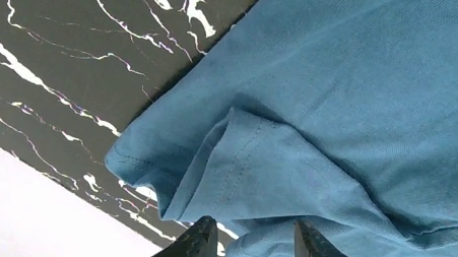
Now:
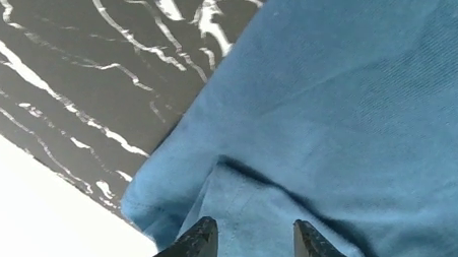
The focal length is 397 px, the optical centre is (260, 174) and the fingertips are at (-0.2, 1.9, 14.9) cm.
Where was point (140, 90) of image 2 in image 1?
[133, 75]
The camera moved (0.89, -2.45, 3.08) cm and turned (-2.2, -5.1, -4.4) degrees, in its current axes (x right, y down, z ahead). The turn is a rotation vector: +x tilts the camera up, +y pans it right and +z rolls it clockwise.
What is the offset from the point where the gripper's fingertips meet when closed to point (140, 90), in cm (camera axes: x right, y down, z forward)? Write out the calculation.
Same point in image 1: (133, 75)
Lens distortion: small
Without the rotation = (133, 75) rotated by (2.2, 5.1, 4.4) degrees = (178, 53)
Parallax in x = 178 - 140 = 38 px
Pixels from centre = 178 - 260 = -82 px
Depth = (focal length * move right - pixels from centre * move ahead) / parallax = (397 * 0.89 - (-82) * 3.08) / 38 = (353.33 - (-252.56)) / 38 = 605.89 / 38 = 15.9 cm
Right of the camera = (x - centre x) * depth / focal length = (140 - 260) * 15.9 / 397 = -4.8 cm
Down from the camera = (y - centre y) * depth / focal length = (90 - 174) * 15.9 / 397 = -3.4 cm
Offset = (right, down, depth) - fingertips = (-4.8, -3.4, 15.9) - (-0.2, 1.9, 14.9) = (-4.6, -5.3, 1.0) cm
Between the fingers? no
